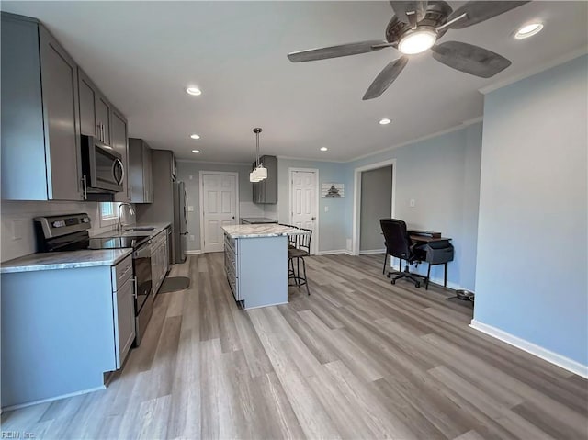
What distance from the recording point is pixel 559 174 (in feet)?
6.29

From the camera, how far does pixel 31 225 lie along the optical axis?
1.85 meters

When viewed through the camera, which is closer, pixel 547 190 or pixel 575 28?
pixel 575 28

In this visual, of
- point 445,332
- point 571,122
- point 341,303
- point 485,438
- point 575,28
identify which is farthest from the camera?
point 341,303

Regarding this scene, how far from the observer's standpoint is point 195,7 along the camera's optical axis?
1.37 meters

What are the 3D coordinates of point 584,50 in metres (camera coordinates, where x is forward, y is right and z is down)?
(1.75, 2.10, -1.23)

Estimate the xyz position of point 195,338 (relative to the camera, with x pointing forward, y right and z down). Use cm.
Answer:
(231, -94, 113)

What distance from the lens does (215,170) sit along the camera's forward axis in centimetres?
628

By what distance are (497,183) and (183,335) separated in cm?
335

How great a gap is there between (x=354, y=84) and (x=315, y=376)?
2489mm

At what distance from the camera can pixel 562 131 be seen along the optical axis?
74.5 inches

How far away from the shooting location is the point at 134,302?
2.11 meters

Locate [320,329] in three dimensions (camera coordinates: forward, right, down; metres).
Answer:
(2.50, 0.27, 1.12)

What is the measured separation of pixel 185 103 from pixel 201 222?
4.00m

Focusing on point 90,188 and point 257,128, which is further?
point 257,128

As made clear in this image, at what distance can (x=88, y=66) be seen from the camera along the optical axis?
76.9 inches

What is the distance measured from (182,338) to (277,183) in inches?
154

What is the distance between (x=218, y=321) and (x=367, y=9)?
291 cm

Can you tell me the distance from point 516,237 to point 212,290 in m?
3.60

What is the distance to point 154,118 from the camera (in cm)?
313

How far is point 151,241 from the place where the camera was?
294cm

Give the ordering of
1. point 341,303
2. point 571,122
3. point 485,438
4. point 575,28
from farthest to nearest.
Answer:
point 341,303 → point 571,122 → point 575,28 → point 485,438

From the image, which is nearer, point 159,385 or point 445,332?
point 159,385
